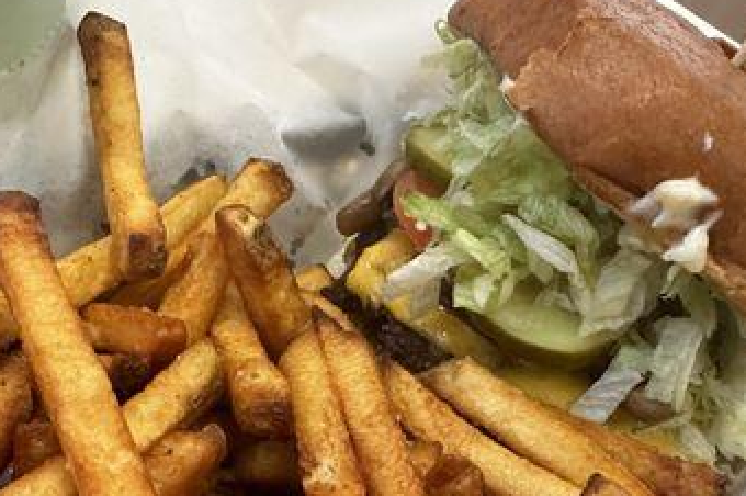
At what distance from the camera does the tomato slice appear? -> About 48.0 cm.
